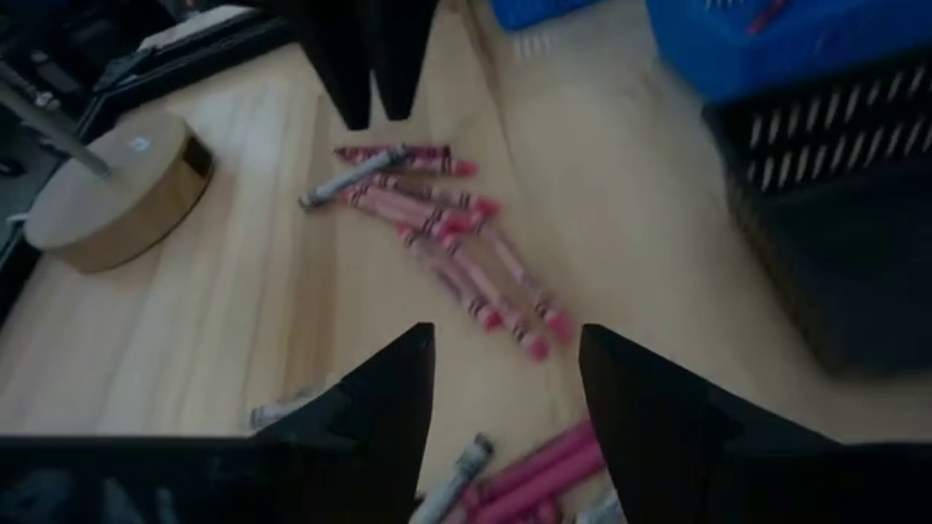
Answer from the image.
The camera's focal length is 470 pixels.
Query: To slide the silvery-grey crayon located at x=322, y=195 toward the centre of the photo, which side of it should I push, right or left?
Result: left
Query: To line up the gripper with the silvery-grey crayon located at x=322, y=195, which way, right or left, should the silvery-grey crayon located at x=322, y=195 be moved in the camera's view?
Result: right
